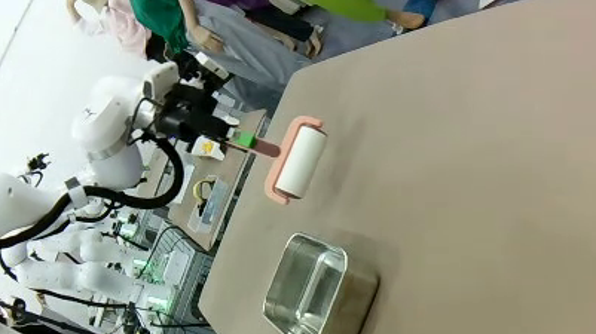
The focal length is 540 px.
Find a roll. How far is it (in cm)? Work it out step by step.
Position in the image: (298, 171)
Edge pixels: (288, 194), (315, 130)
Size in the image = √((315 - 288)² + (194 - 130)²) = 69 px
Physical size ≈ 10.1 cm
Depth = focal length · physical size / size in the image = 540 · 10.1 / 69 = 79.0 cm
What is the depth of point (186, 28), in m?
2.225
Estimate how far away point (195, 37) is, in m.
2.265
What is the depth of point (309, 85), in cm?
109.6
